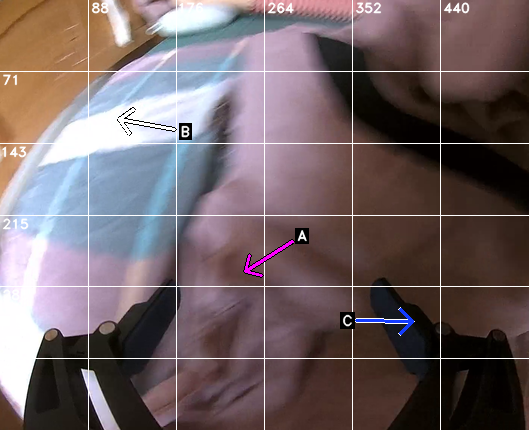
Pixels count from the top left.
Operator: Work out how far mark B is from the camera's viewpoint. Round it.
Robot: about 13 inches
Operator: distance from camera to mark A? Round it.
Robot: about 5 inches
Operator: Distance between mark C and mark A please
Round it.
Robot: about 4 inches
